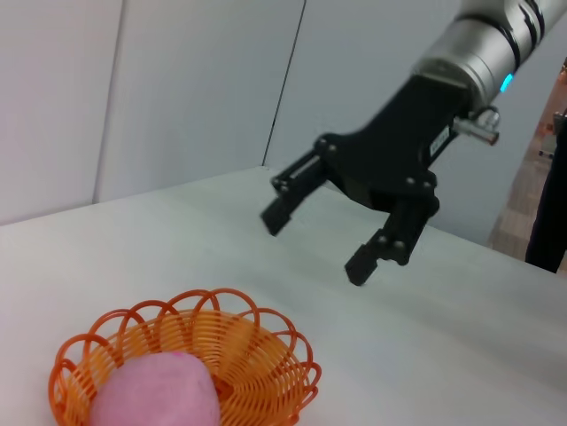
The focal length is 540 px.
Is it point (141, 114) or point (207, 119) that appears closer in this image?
point (141, 114)

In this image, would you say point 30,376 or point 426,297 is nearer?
point 30,376

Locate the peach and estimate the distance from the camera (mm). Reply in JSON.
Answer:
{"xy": [155, 396], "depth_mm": 244}

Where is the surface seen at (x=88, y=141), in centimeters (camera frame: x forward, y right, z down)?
(52.9, -18.4, -7.2)

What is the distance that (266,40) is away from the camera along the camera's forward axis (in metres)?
0.763

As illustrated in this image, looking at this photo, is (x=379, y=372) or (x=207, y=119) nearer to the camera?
(x=379, y=372)

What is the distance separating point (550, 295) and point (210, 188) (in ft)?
1.462

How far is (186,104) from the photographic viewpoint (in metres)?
0.649

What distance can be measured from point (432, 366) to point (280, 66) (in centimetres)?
53.9

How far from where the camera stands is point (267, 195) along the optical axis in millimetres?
750

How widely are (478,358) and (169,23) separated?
1.461 ft

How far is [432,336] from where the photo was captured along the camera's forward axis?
485mm

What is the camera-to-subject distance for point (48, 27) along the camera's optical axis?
44.3 centimetres

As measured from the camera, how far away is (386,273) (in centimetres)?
59.6

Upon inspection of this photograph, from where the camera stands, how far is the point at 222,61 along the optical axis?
68.4cm

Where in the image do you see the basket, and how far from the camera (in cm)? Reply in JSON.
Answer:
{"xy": [257, 356], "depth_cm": 35.4}

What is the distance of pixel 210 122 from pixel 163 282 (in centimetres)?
31.5

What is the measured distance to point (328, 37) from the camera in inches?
32.80

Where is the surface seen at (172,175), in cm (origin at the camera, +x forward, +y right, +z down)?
(67.8, -13.2, -5.1)
